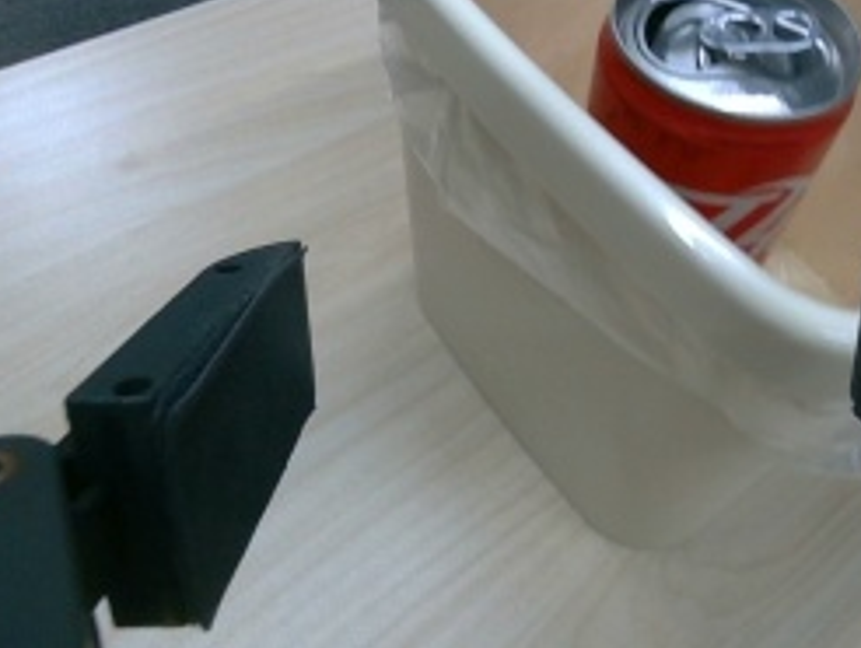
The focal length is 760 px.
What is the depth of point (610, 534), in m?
0.24
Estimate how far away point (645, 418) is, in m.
0.18
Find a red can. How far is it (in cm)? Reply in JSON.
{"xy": [733, 47], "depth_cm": 15.8}
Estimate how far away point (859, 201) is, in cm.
27.8
